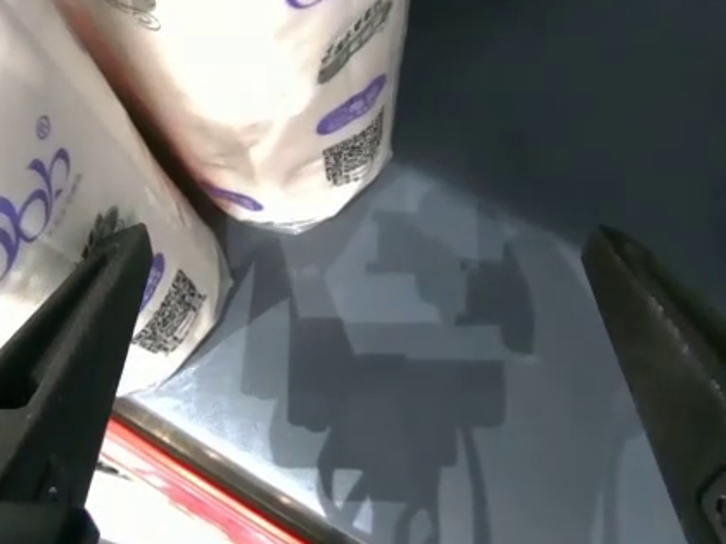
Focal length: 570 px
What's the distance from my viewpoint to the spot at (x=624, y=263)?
about 108 mm
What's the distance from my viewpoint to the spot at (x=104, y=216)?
about 113 mm
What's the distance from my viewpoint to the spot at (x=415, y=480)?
about 195 mm
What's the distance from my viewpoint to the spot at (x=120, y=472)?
about 195 mm
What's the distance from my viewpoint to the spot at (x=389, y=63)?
about 156 mm
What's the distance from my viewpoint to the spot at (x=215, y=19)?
about 105 mm
